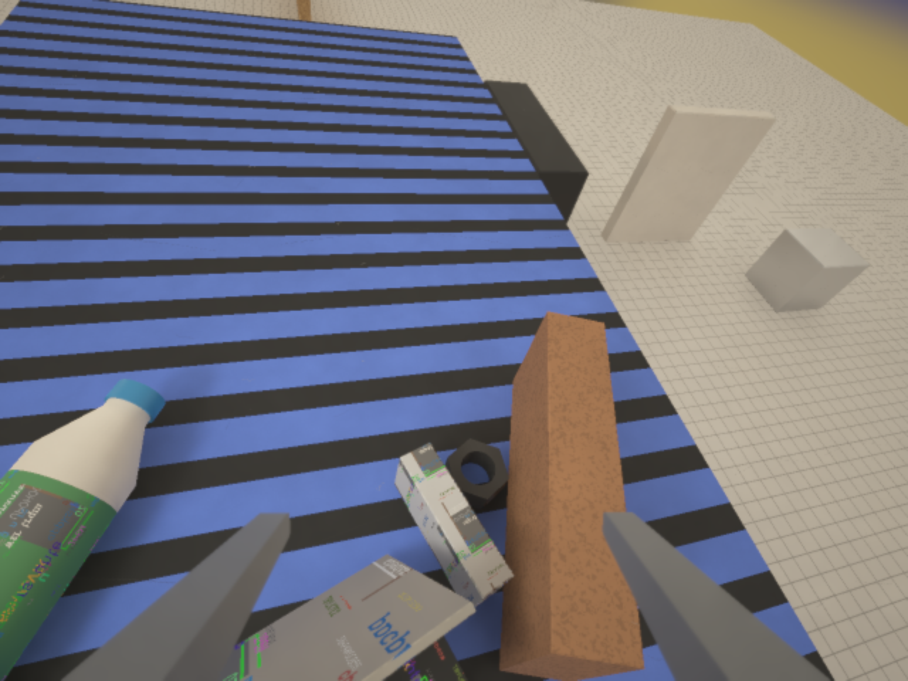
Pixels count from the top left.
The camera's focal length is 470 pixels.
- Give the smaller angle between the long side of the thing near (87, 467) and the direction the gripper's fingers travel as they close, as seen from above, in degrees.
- 78°
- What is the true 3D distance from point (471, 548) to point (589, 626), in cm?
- 8 centimeters
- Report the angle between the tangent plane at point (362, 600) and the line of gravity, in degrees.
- 25°
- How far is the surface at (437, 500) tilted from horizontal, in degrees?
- 1°
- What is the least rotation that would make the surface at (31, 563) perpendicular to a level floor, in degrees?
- 42°
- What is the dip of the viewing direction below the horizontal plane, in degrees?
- 50°
